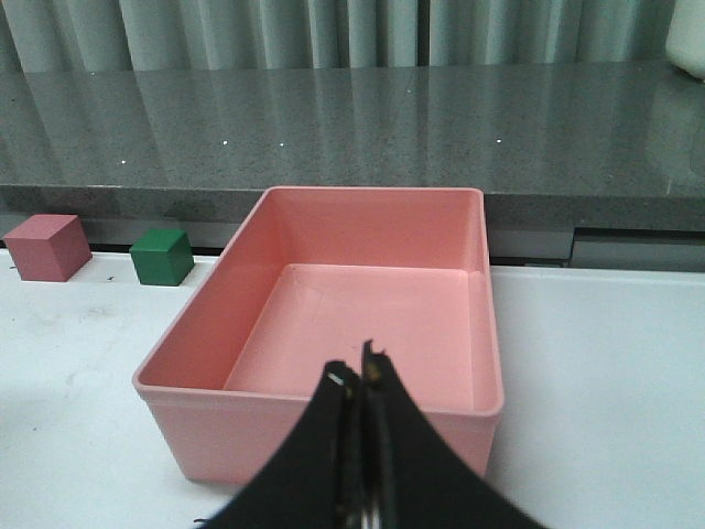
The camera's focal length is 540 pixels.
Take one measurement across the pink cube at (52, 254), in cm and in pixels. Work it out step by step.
True size ~ 9.4 cm
Edge pixels: (34, 215), (65, 280)
Size in the image = sqrt((65 - 34)**2 + (280 - 215)**2) = 72 px
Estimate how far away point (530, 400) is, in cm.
45.9
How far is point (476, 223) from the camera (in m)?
0.55
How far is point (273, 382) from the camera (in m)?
0.49
